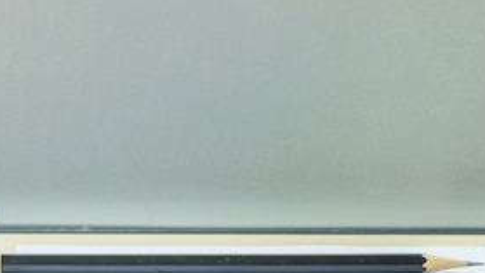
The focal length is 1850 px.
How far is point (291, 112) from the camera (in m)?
0.84
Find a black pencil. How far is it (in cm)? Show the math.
Location: (225, 263)
Endpoints: (2, 263), (478, 263)
Size in pixels = 478 − 2 = 476 px
True size ≈ 17.0 cm
Depth = focal length × true size / size in pixels = 1850 × 17.0 / 476 = 66.1 cm
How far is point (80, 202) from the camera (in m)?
0.84
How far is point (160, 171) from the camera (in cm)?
84.0
